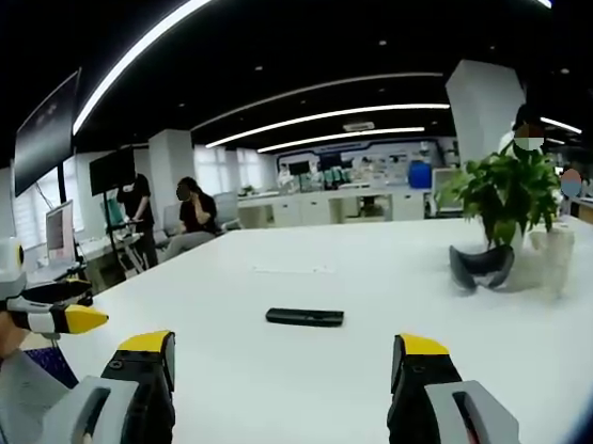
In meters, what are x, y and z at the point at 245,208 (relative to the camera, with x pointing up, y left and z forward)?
(0.225, 0.857, 3.714)

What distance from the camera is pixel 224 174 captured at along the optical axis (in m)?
4.646

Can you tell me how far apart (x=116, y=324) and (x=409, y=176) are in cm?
307.8

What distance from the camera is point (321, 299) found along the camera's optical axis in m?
0.472

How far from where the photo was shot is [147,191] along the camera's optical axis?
215.7 centimetres

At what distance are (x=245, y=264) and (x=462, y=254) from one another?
66.3cm

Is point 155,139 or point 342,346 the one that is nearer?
point 342,346

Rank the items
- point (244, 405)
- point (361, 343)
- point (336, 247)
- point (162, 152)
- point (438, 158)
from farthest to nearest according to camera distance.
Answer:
point (438, 158)
point (162, 152)
point (336, 247)
point (361, 343)
point (244, 405)

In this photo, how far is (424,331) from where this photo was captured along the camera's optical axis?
0.998 ft

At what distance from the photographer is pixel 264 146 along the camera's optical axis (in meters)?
4.791

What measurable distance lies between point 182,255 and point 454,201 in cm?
107.9

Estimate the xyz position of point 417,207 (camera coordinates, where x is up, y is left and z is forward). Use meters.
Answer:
(0.176, -1.423, 2.385)

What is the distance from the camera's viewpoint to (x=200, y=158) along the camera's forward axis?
428.1 centimetres

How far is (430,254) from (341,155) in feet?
14.295

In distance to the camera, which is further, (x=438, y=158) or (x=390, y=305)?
(x=438, y=158)

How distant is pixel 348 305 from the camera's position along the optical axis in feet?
1.417

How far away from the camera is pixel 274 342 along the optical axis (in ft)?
1.141

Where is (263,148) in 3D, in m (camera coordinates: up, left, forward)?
(1.624, 0.716, 4.773)

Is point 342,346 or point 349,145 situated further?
point 349,145

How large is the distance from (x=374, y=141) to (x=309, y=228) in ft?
13.470

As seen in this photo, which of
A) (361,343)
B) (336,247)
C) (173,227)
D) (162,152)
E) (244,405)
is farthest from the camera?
(162,152)

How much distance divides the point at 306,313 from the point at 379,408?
243mm

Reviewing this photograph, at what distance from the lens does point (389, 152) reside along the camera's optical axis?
14.369 feet
